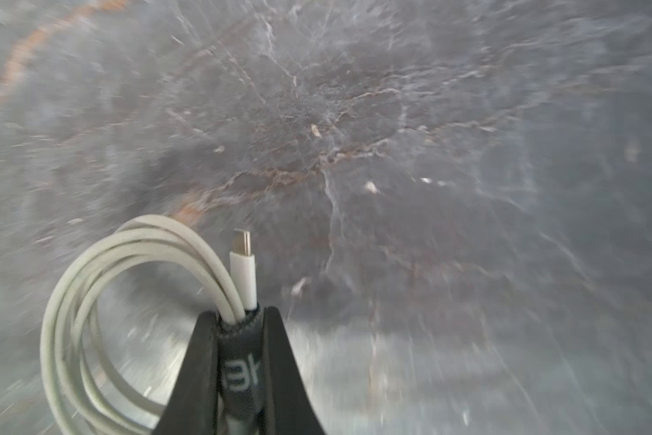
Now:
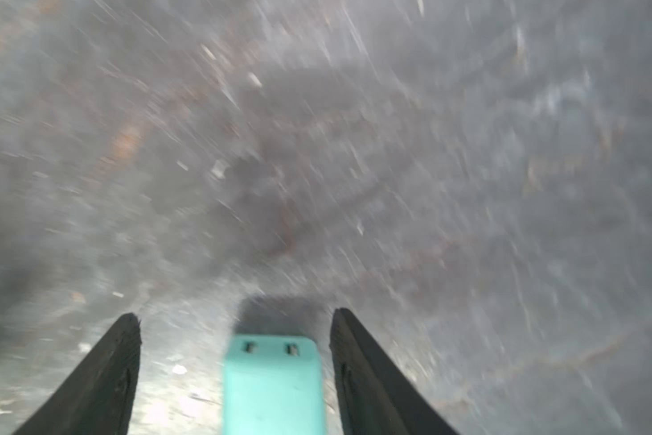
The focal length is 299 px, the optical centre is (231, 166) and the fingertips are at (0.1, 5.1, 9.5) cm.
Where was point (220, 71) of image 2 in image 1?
[326, 159]
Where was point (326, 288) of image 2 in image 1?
out of view
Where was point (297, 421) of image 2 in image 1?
out of view
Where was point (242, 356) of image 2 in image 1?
out of view
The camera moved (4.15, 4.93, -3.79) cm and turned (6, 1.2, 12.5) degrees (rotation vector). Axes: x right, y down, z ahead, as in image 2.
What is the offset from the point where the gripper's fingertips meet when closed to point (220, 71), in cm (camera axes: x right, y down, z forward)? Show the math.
Same point in image 1: (326, 159)
Lens distortion: small
With the camera's turn undone = (326, 159) rotated by (-6, -1.2, -12.5) degrees = (319, 170)
Disparity in x = 319 − 220 = 99 px
Pixels from centre = 319 − 231 = 88 px
Depth = (focal length × move right − pixels from centre × move ahead) ÷ disparity = (299 × 4.15 − 88 × (-3.79)) ÷ 99 = (1240.85 − (-333.52)) ÷ 99 = 1574.37 ÷ 99 = 15.9 cm
Right of the camera ≈ -0.6 cm
Down from the camera ≈ -4.7 cm
From the fingertips = (right, down, depth) − fingertips = (-0.6, -4.7, 15.9) − (0.1, 5.1, 9.5) = (-0.7, -9.8, 6.4) cm
Between the fingers? no
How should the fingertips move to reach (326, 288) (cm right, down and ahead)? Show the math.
Same point in image 1: out of view, so can't triangulate
Depth by eye ≈ 14.1 cm
Right of the camera ≈ 4.5 cm
Down from the camera ≈ 5.4 cm
From the fingertips = (right, down, depth) − fingertips = (4.5, 5.4, 14.1) − (0.1, 5.1, 9.5) = (4.4, 0.3, 4.6) cm
Between the fingers? no
